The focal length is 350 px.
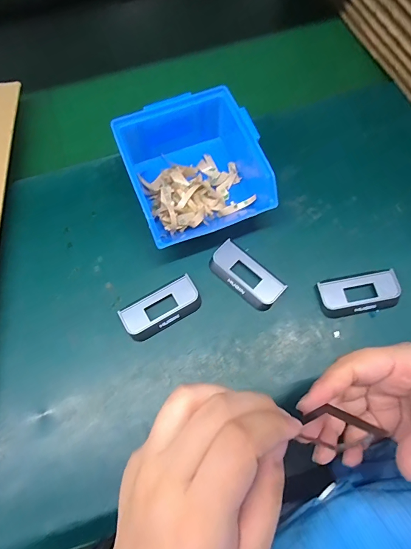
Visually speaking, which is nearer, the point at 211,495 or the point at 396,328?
the point at 211,495

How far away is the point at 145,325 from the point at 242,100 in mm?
299

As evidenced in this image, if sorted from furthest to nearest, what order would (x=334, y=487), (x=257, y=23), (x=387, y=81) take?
1. (x=257, y=23)
2. (x=387, y=81)
3. (x=334, y=487)

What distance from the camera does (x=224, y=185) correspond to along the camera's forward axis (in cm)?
37.8

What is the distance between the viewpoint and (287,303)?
339mm

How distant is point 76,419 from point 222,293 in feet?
0.56

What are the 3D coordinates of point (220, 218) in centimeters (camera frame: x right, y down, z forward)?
(1.5, -5.7, 36.4)

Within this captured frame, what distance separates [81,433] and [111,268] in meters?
0.15

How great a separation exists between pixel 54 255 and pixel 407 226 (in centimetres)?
36.1

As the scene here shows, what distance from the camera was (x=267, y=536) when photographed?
0.18 meters

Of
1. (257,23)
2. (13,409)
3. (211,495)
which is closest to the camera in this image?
(211,495)

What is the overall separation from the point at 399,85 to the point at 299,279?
11.30 inches

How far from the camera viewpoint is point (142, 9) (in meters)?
0.69

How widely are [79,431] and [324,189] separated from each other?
337 millimetres

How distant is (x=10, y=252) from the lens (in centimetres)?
34.8

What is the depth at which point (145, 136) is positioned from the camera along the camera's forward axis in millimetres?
368

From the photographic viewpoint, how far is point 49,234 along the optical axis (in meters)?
0.36

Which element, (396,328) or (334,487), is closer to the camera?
(334,487)

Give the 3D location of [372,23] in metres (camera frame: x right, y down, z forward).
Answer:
(0.207, -0.311, 0.439)

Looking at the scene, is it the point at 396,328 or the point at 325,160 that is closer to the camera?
the point at 396,328

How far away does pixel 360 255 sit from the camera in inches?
14.04

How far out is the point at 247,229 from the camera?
1.189 ft

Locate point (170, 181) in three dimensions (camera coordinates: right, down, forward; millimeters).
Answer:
(-37, -97, 372)
